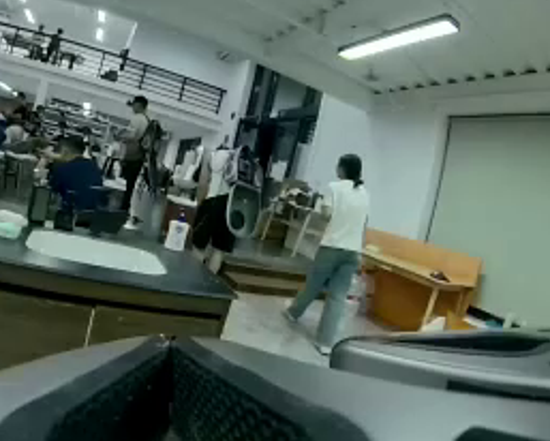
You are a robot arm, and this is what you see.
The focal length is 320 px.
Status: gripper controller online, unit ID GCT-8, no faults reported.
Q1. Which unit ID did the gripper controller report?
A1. GCT-8

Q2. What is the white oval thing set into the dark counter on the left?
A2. It looks like a sink basin.

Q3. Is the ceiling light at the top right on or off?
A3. The ceiling light is on.

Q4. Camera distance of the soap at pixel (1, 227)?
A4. Looks like 0.67 meters.

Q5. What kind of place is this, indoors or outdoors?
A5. Indoors, a large shared workspace

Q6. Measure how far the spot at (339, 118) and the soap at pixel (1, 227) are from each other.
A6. Roughly 5.20 meters.

